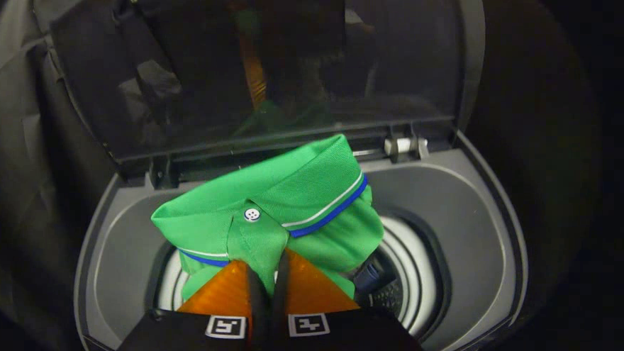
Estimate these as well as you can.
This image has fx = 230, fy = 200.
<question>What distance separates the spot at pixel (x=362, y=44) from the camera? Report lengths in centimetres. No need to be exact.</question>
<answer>About 14 cm from the camera.</answer>
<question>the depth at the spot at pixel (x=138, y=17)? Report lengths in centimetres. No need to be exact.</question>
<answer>Somewhere near 10 cm.</answer>
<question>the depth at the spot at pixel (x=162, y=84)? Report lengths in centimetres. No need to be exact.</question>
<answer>Approximately 14 cm.</answer>
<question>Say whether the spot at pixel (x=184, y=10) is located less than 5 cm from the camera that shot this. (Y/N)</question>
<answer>N</answer>
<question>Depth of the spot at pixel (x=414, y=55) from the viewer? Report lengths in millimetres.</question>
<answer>Its depth is about 146 mm.</answer>
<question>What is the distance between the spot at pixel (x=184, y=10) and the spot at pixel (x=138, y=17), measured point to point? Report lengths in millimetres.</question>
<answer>40 mm</answer>
